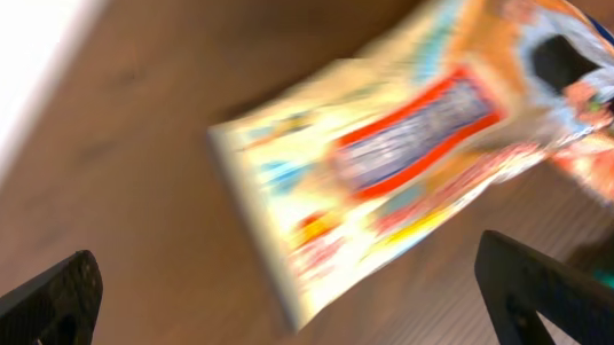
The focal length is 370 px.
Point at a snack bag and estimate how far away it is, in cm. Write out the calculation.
Position in the image: (362, 157)
Opposite edges: (253, 229), (580, 13)
Span in the image = √((580 - 253)² + (229 - 13)²) = 392 px
Actual span ≈ 23.6 cm
Depth = focal length · actual span / span in the image = 370 · 23.6 / 392 = 22.3 cm
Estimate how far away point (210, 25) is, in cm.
29.8
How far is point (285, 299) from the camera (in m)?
0.264
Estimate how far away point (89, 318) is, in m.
0.090
